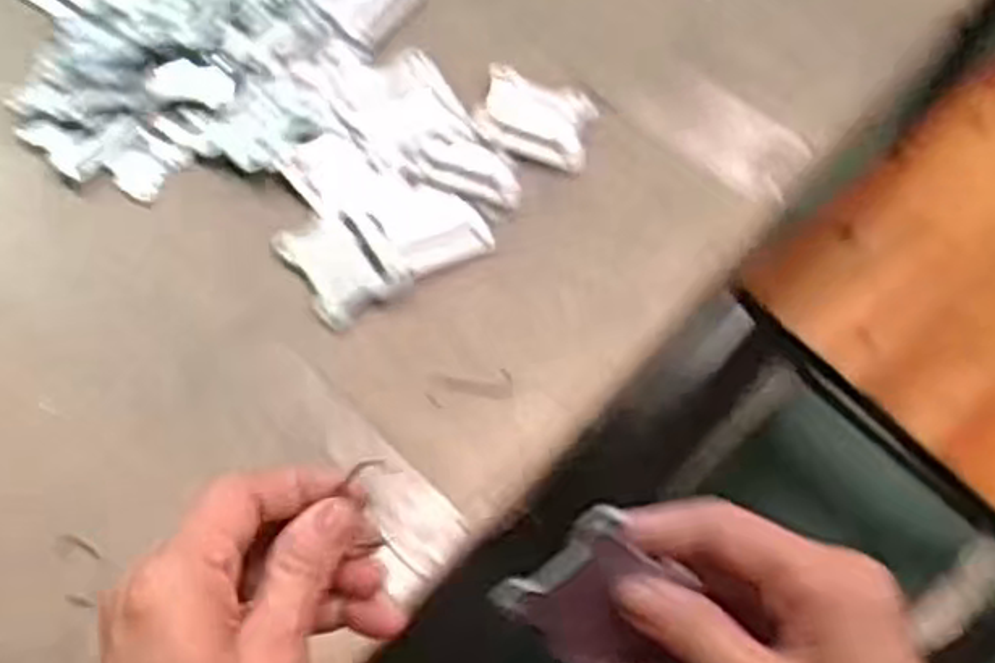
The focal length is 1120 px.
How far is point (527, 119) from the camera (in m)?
0.550
